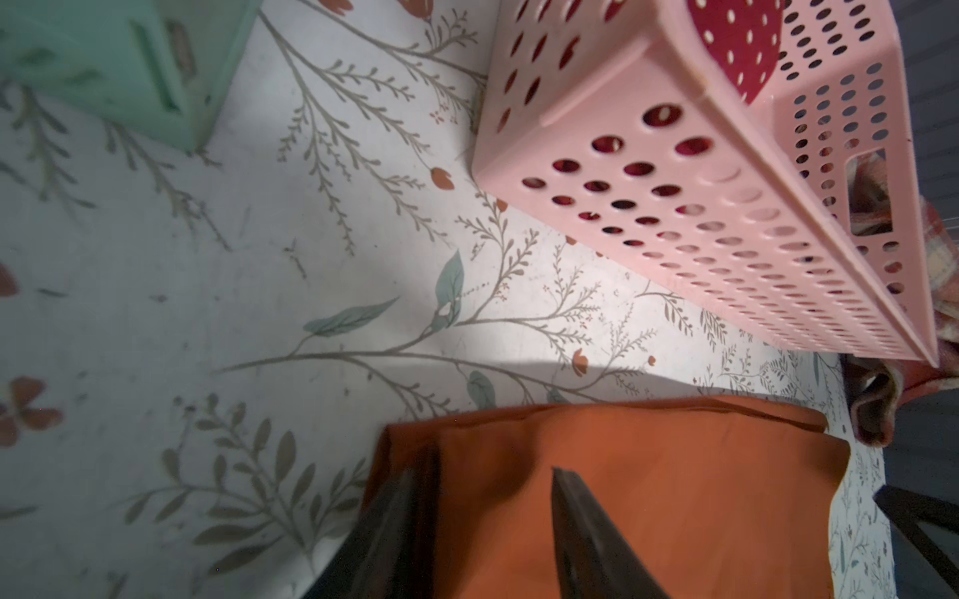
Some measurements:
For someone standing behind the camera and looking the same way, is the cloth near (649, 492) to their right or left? right
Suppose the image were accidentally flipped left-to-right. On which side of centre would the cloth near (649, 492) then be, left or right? left
